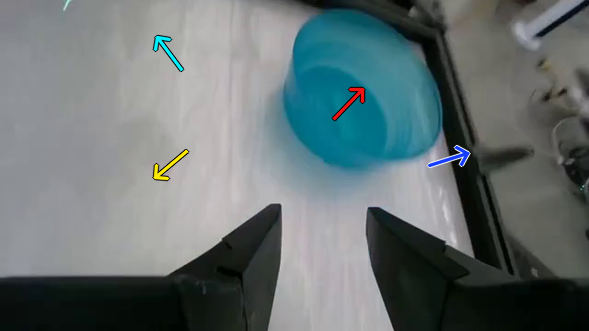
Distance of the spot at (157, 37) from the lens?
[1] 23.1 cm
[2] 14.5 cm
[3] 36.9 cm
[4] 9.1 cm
[1] 23.1 cm
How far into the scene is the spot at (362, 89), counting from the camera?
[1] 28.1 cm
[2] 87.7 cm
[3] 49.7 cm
[1] 28.1 cm
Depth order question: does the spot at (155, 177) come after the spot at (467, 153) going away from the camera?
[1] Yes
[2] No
[2] No
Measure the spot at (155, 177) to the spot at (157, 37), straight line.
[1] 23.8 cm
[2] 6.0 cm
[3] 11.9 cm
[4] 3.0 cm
[3] 11.9 cm
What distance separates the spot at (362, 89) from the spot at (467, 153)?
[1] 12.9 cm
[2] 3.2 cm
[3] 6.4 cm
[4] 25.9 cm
[1] 12.9 cm
